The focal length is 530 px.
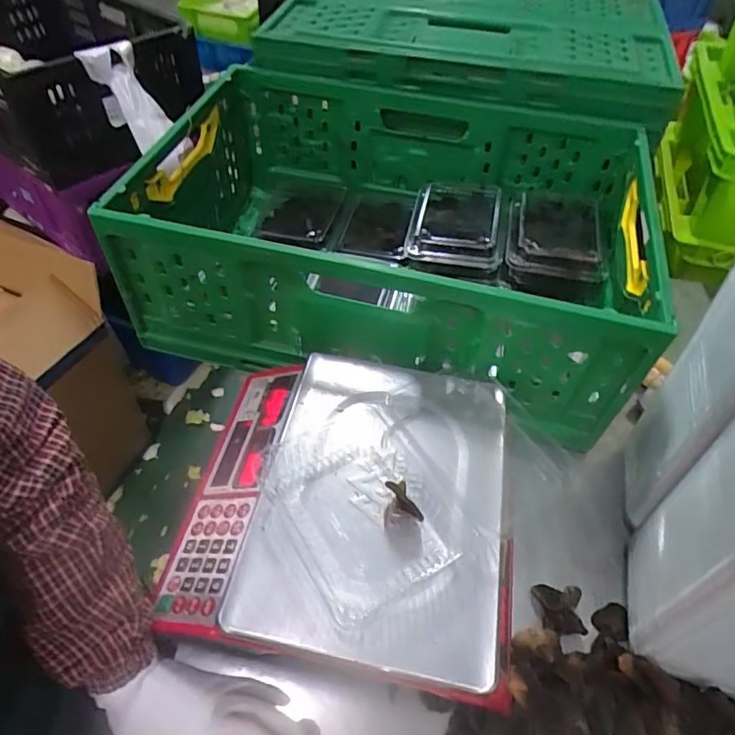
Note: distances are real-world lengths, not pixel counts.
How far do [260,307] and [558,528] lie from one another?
0.423m

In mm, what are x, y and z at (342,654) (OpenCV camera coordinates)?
(-19, 224, 413)

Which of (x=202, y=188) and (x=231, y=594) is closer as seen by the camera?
(x=231, y=594)

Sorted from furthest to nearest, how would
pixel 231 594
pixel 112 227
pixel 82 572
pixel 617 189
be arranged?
pixel 617 189 > pixel 112 227 > pixel 231 594 > pixel 82 572

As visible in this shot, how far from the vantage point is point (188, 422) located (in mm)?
1592

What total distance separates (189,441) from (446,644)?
1.298 metres

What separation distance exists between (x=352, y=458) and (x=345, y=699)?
222 millimetres

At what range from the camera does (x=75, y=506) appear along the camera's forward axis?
38.4cm

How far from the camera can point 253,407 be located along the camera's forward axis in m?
0.616

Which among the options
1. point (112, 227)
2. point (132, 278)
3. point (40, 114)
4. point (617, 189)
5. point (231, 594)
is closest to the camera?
point (231, 594)

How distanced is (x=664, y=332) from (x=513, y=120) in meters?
0.393

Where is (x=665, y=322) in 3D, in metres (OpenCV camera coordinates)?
(0.283, -0.043, 0.508)

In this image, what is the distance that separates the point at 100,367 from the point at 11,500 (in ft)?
4.412

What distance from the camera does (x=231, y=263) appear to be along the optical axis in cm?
56.9

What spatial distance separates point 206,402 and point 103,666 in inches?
48.74

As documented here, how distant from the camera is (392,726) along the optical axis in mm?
478

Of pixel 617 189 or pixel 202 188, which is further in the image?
pixel 202 188

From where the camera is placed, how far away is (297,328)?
2.076 ft

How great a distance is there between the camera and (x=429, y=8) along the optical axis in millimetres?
857

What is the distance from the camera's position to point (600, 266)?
0.706 m

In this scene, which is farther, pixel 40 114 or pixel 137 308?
pixel 40 114

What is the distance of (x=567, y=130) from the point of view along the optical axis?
2.432 feet

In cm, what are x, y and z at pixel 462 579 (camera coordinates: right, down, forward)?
(8.1, 18.0, 45.1)
